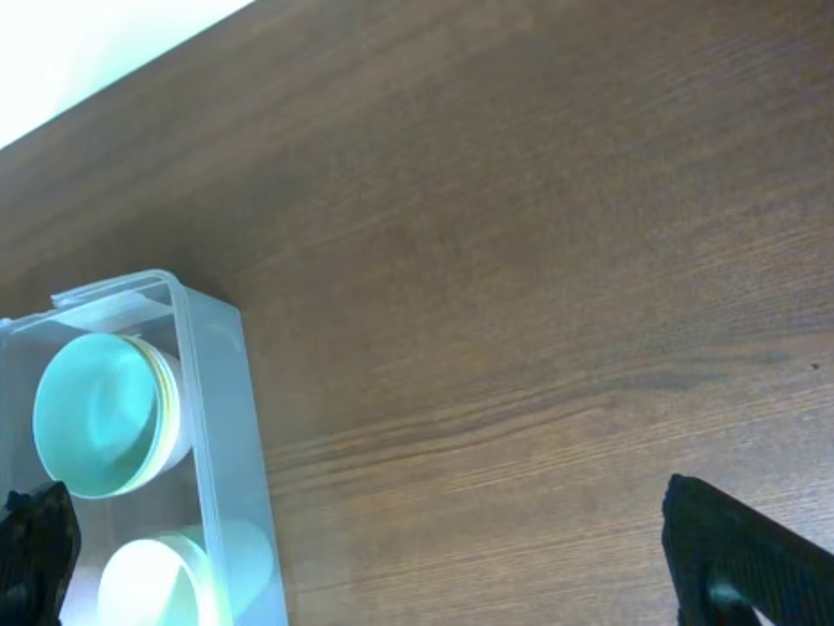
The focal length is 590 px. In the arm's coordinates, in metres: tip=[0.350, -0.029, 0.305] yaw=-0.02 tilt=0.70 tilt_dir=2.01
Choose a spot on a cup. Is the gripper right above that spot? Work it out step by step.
Cup: at (112, 438)
Where the gripper would land: (523, 435)
Error right in the image ≈ -0.321 m
Error up in the image ≈ -0.007 m
Image right, in the arm's axes = (cos(yaw), sin(yaw)) = (cos(-0.02), sin(-0.02)) = (1.000, -0.020)
Image up, in the arm's axes = (-sin(yaw), cos(yaw)) = (0.020, 1.000)
Move = error right × image right + error up × image up = -0.321 × (1.000, -0.020) + (-0.007) × (0.020, 1.000) = (-0.321, -0.001) m
New position = tip + move = (0.350, -0.029) + (-0.321, -0.001) = (0.029, -0.030) m
Length of the move = √((-0.321)² + (-0.001)²) = 0.321 m
Lined up (within 0.02 m)? 0.321 ≥ 0.02, so no
